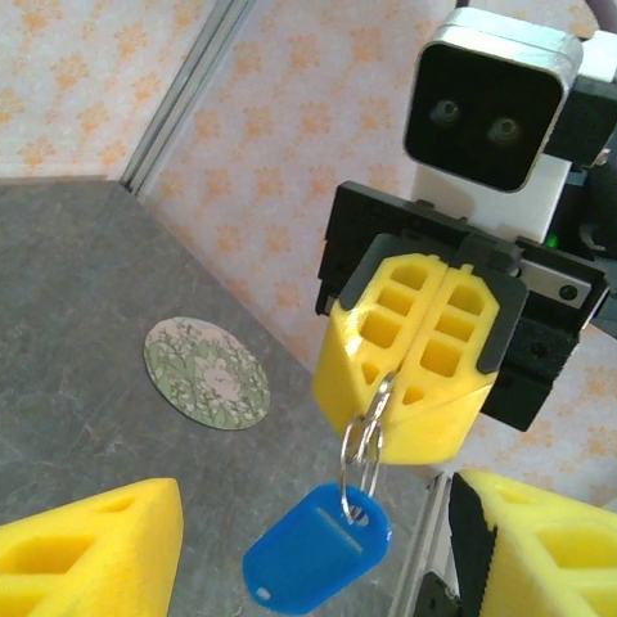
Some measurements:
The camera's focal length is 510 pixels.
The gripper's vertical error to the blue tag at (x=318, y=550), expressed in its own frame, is 30 mm down.
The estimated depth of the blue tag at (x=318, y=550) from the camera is 117 mm.
